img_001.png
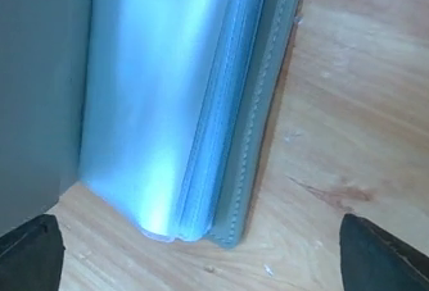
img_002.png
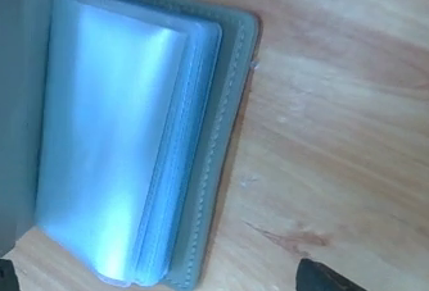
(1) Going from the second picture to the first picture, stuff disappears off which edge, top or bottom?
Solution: Top
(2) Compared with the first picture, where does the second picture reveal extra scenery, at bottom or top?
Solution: Top
